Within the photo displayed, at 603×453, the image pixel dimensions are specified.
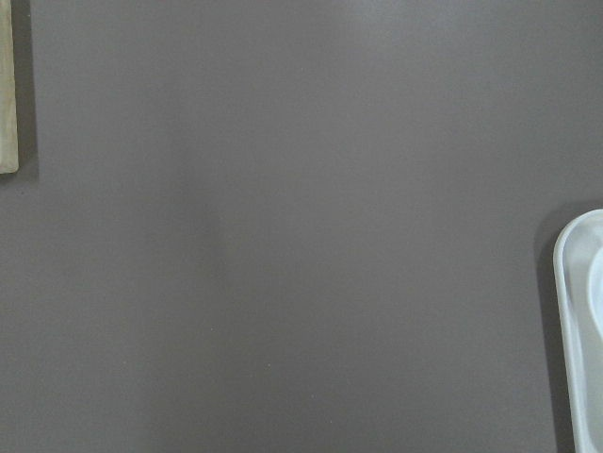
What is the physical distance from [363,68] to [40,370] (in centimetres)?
30.1

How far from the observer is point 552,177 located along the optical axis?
1.013 feet

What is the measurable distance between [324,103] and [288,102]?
2.5cm

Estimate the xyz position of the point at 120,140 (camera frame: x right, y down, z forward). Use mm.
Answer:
(-125, -61, 302)

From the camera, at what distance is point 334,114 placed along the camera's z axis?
0.307 m

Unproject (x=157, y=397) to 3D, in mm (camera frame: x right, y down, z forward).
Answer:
(-96, 112, 292)

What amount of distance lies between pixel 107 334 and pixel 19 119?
160 mm

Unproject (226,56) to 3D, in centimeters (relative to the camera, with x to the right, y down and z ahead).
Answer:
(-5.3, -12.1, 30.8)

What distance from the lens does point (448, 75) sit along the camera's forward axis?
0.312 meters

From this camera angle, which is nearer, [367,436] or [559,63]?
[367,436]

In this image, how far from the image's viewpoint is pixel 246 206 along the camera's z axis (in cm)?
30.2

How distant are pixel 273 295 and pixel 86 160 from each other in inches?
6.23

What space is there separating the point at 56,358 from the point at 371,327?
21.2 centimetres

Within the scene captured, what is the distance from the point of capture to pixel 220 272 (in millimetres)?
298

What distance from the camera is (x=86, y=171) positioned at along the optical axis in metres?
0.300

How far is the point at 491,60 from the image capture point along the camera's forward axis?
313 millimetres

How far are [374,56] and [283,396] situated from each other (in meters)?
0.244

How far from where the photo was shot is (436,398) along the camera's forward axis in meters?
0.297

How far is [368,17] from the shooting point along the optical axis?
0.313 metres
